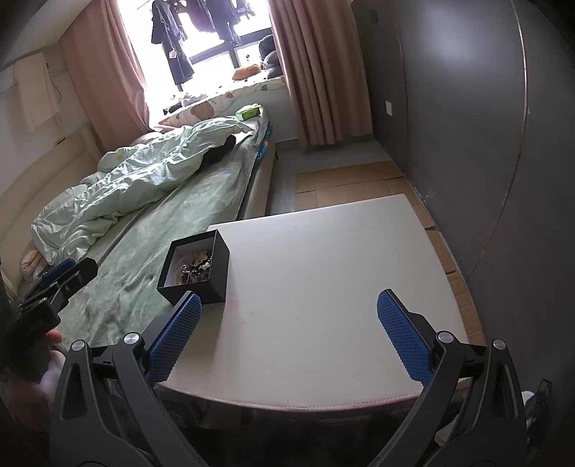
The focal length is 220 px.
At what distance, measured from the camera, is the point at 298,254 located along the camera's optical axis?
37.5cm

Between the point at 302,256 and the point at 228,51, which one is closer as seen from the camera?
the point at 302,256

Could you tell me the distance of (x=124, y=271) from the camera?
1.496 feet

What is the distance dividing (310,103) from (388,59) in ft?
2.288

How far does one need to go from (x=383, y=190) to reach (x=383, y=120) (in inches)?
22.36

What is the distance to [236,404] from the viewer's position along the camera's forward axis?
0.205 meters

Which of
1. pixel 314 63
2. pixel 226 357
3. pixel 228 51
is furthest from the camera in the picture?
pixel 228 51

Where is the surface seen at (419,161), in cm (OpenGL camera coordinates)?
(66.3, 34.8, -94.0)

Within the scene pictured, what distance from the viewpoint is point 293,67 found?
1251 millimetres

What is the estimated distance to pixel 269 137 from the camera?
4.633 feet

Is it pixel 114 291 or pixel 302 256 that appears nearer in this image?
pixel 302 256

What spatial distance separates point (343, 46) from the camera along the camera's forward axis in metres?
1.110

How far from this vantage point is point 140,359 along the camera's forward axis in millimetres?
56

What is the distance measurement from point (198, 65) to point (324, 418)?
10.196 feet

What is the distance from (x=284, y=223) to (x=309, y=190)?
916 millimetres

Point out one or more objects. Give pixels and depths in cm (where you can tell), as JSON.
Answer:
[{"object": "table", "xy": [323, 269], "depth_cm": 33.8}, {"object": "jewelry", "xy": [196, 268]}]

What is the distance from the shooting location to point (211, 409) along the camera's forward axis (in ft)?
0.761

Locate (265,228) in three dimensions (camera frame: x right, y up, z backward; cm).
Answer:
(-4.5, 0.3, -44.7)
